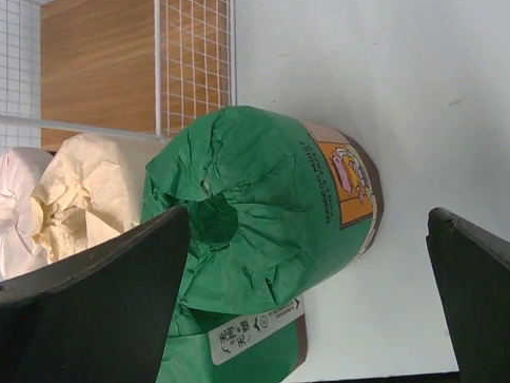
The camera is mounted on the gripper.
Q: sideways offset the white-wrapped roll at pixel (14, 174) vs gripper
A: left by 9.3 in
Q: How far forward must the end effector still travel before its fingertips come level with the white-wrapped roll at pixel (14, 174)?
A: ~4.9 in
